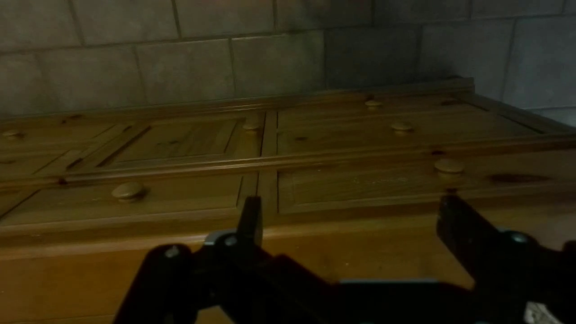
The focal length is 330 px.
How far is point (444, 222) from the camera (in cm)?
15.6
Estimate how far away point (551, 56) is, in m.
1.118
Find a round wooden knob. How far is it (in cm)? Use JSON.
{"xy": [448, 165], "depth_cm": 52.1}
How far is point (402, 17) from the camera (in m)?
1.051
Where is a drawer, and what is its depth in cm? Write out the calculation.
Pixel: (402, 131)
Edges: (277, 140), (515, 122)
Apparent size = √((515 - 277)² + (140 - 122)²) = 239 px
Actual size ≈ 51.7 cm
Depth = focal length × actual size / apparent size = 330 × 51.7 / 239 = 71.4 cm
